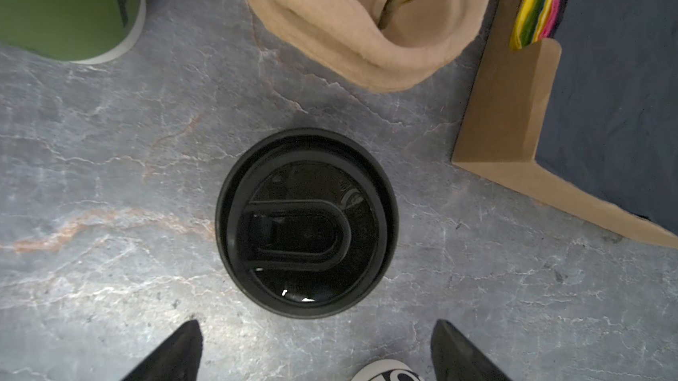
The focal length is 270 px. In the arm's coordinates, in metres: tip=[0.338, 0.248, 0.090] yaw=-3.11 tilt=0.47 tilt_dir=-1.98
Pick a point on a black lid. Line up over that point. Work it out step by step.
Black lid: at (283, 210)
Where the gripper would land: (300, 299)
Offset right in the image ≈ -0.007 m
Offset up in the image ≈ 0.038 m
Image right, in the arm's axes = (cos(yaw), sin(yaw)) = (cos(-3.11), sin(-3.11)) = (-1.000, -0.032)
Image up, in the arm's axes = (-sin(yaw), cos(yaw)) = (0.032, -1.000)
Move = offset right · image right + offset up · image up = -0.007 · (-1.000, -0.032) + 0.038 · (0.032, -1.000) = (0.008, -0.038) m
New position = tip + move = (0.338, 0.248) + (0.008, -0.038) = (0.346, 0.210) m
Distance to move = √(0.008² + (-0.038)²) = 0.039 m
Lined up before the move (within 0.02 m)? 0.039 ≥ 0.02, so no
